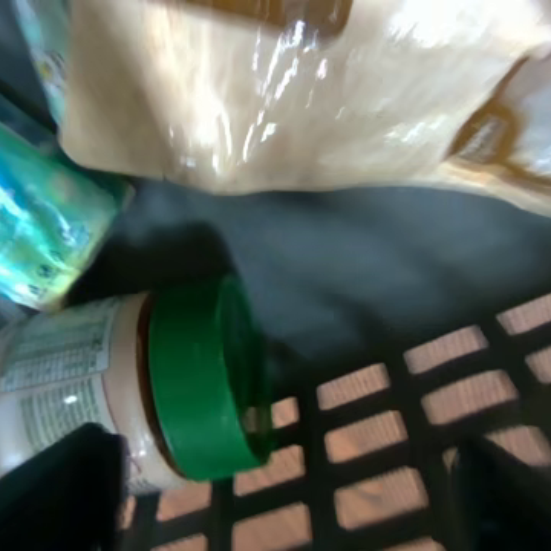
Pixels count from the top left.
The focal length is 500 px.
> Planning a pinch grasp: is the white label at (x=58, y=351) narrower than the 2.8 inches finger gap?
yes
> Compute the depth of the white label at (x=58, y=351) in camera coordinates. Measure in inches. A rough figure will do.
About 6 inches.
